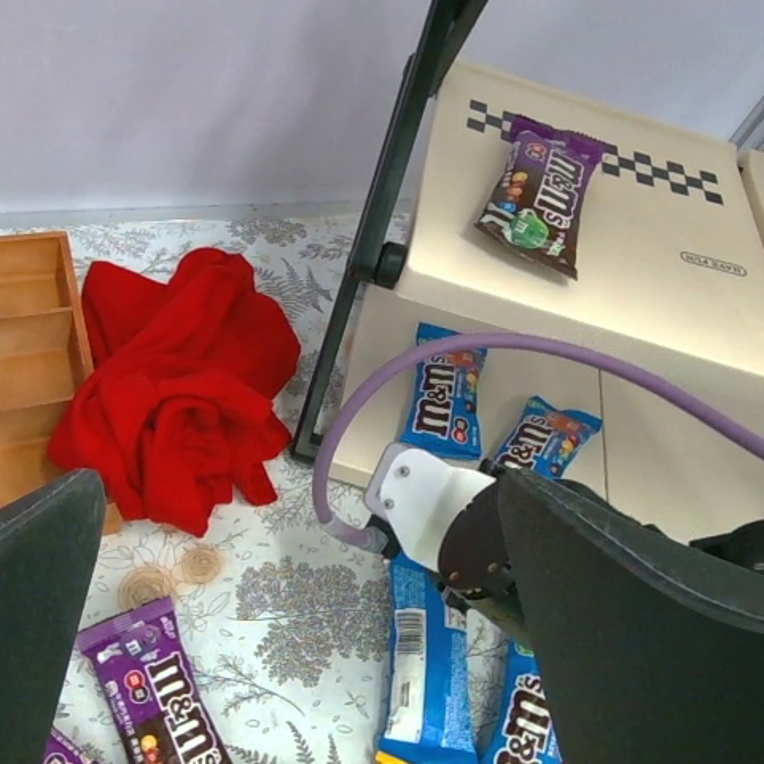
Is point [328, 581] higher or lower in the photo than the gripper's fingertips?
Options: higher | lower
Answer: lower
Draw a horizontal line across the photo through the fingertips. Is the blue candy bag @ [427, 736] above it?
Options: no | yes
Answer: no
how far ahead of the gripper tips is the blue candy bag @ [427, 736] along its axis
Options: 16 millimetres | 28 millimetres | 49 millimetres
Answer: 28 millimetres
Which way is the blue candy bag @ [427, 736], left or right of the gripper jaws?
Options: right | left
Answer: right
